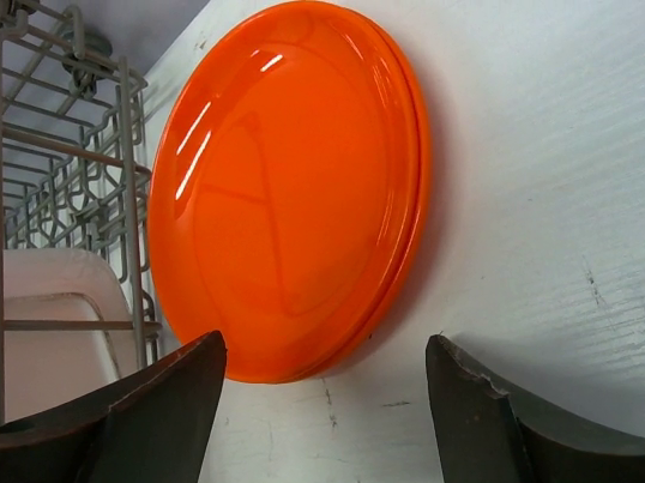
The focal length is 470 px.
tool tip to the orange-red plate located at 284,198, distance please
Roughly is fine. Reply in plain English. -> Close to 74 millimetres.
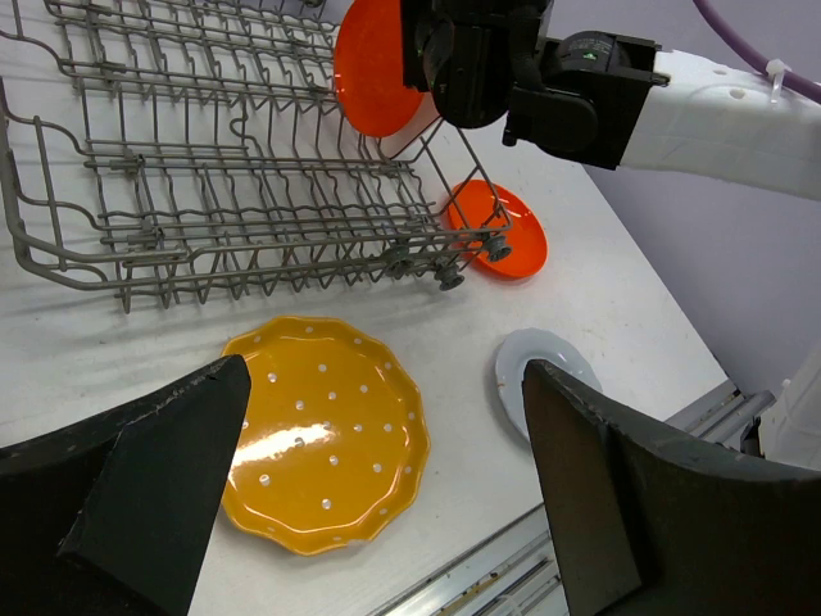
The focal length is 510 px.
tool tip to the yellow plate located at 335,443, distance please
Roughly is fine. Reply in plain English. -> Close to 288 millimetres.
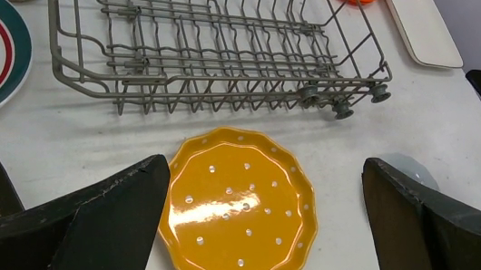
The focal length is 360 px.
tool tip to the yellow plate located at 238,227, distance please
Roughly is fine. Reply in plain English. -> Close to 282 millimetres.
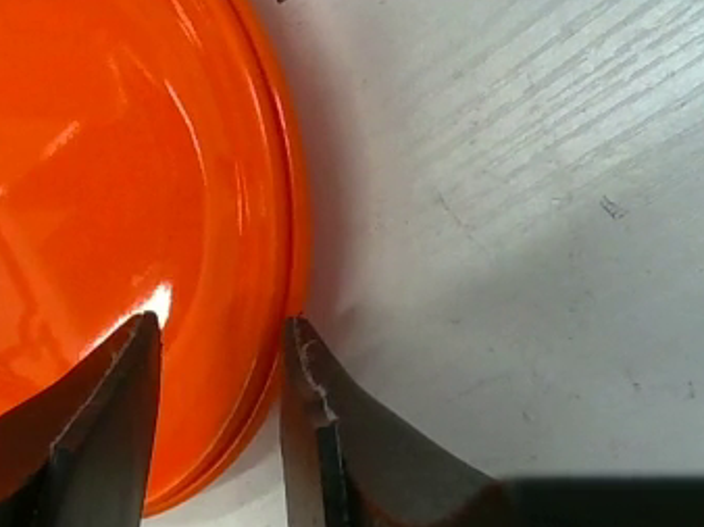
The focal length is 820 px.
tool tip to the orange plate located at 40,142, distance please
Roughly is fine. Reply in plain English. -> Close to 76 millimetres.
